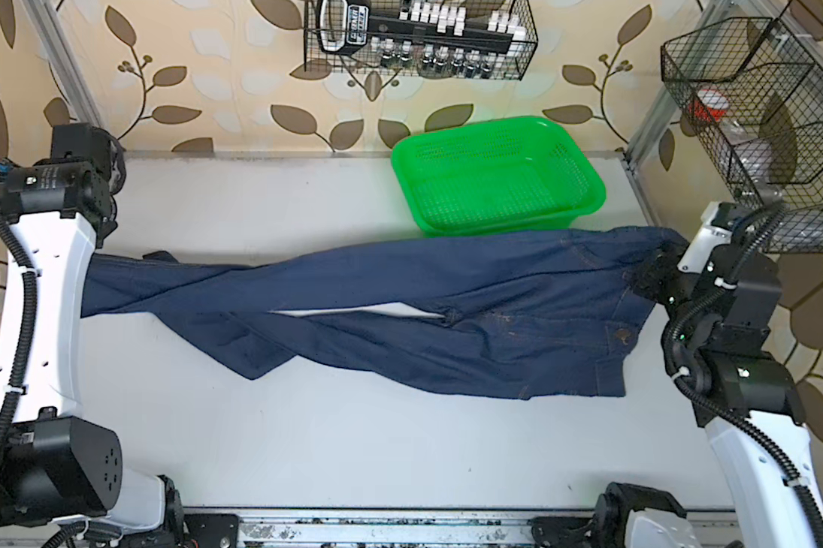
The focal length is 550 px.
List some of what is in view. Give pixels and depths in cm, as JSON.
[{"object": "red capped clear bottle", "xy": [750, 155], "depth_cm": 81.5}]
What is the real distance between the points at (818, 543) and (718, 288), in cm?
20.8
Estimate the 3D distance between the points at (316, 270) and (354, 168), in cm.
43.1
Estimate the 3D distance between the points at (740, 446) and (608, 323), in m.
0.31
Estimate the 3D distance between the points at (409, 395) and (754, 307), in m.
0.50
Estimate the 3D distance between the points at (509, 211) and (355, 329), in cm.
42.7
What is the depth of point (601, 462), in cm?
86.9
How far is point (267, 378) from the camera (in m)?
0.91
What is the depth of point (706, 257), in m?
0.56
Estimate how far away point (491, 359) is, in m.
0.86
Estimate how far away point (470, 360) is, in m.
0.86
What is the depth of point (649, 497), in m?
0.67
